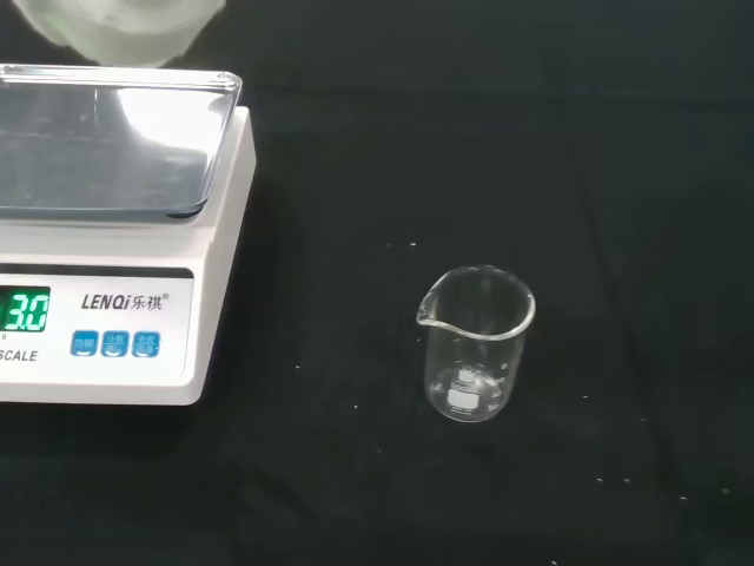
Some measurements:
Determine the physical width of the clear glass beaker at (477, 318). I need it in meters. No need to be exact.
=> roughly 0.05 metres
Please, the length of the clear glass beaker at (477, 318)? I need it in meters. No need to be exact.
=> roughly 0.09 metres
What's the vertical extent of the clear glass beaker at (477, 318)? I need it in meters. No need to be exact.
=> roughly 0.08 metres
